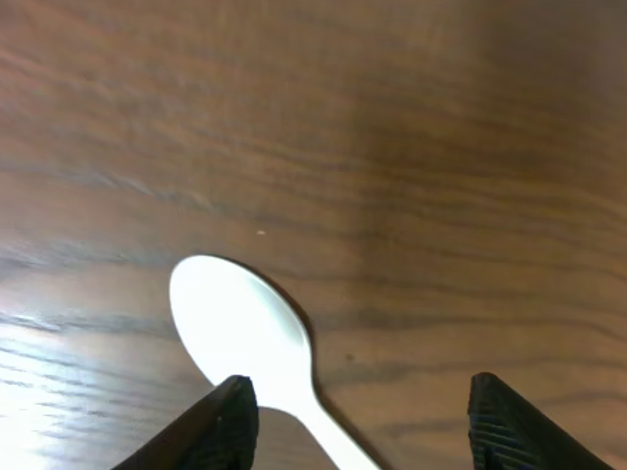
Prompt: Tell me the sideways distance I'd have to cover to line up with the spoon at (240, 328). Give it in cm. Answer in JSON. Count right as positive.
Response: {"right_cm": -4.2}

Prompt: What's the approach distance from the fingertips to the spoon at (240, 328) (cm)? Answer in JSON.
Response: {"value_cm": 6.8}

